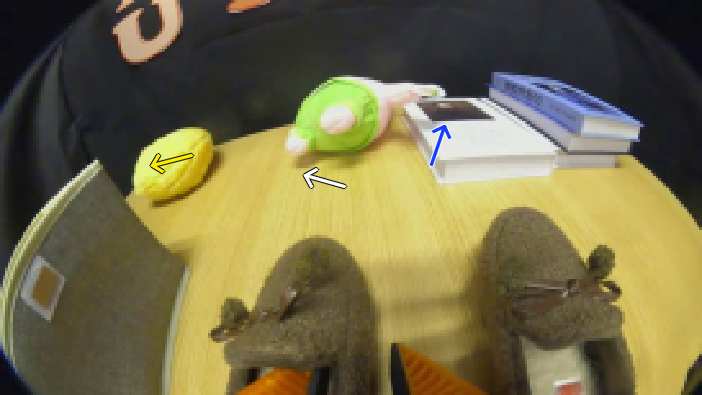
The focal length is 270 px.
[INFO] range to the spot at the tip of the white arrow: 35.2 centimetres
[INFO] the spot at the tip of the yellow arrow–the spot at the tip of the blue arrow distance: 44.9 centimetres
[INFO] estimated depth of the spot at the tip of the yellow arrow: 35.4 centimetres
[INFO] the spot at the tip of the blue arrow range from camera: 33.3 centimetres
